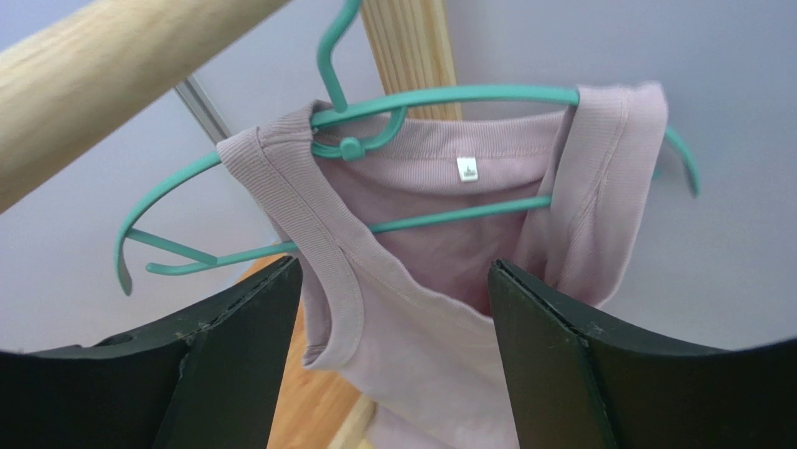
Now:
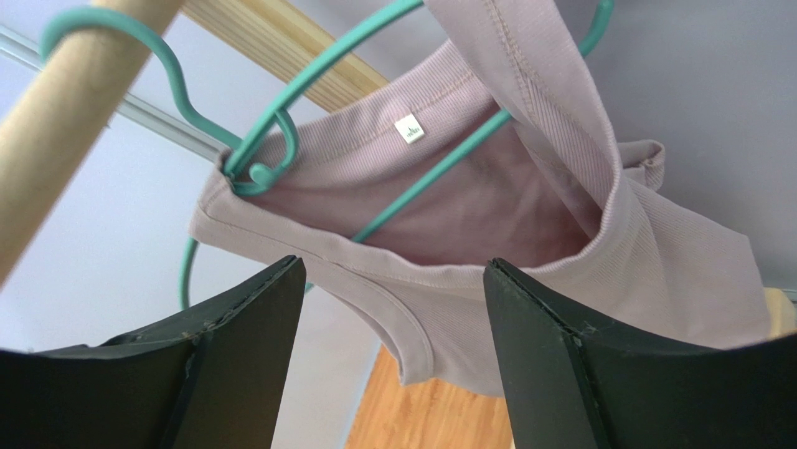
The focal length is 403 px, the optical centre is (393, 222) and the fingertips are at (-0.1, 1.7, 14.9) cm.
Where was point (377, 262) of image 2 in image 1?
[381, 265]
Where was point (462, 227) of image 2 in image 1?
[431, 255]
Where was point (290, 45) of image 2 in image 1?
[422, 43]
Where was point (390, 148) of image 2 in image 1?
[442, 175]
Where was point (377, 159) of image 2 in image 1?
[426, 178]
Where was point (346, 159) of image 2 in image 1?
[403, 164]
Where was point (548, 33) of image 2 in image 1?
[637, 183]
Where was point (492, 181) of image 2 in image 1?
[473, 230]
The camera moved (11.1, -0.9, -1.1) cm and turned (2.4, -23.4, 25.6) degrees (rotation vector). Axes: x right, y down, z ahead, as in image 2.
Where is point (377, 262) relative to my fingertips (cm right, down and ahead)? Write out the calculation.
Same point in image 1: (381, 265)
Lens distortion: small
Corrected for the turn = (381, 265) rotated by (-2.4, 23.4, -25.6) degrees = (574, 248)
Disparity in x = 574 − 377 = 197 px
Pixels from centre = 574 − 393 = 181 px
Depth = (focal length × move right − pixels from centre × move ahead) / disparity = (403 × 11.1 − 181 × (-1.1)) / 197 = (4473.3 − (-199.1)) / 197 = 4672.4 / 197 = 23.7 cm
Right of the camera = (x − centre x) × depth / focal length = (377 − 393) × 23.7 / 403 = -0.9 cm
Down from the camera = (y − centre y) × depth / focal length = (262 − 222) × 23.7 / 403 = 2.4 cm
From the fingertips = (right, down, depth) − fingertips = (-0.9, 2.4, 23.7) − (-0.1, 1.7, 14.9) = (-0.8, 0.7, 8.8) cm
Between the fingers? no
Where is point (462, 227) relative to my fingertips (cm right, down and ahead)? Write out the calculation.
Same point in image 1: (431, 255)
Lens distortion: small
Corrected for the turn = (431, 255) rotated by (-2.4, 23.4, -25.6) degrees = (626, 215)
Disparity in x = 626 − 462 = 164 px
Pixels from centre = 626 − 393 = 233 px
Depth = (focal length × move right − pixels from centre × move ahead) / disparity = (403 × 11.1 − 233 × (-1.1)) / 164 = (4473.3 − (-256.3)) / 164 = 4729.6 / 164 = 28.8 cm
Right of the camera = (x − centre x) × depth / focal length = (462 − 393) × 28.8 / 403 = 4.9 cm
Down from the camera = (y − centre y) × depth / focal length = (227 − 222) × 28.8 / 403 = 0.4 cm
From the fingertips = (right, down, depth) − fingertips = (4.9, 0.4, 28.8) − (-0.1, 1.7, 14.9) = (5.0, -1.3, 13.9) cm
Between the fingers? no
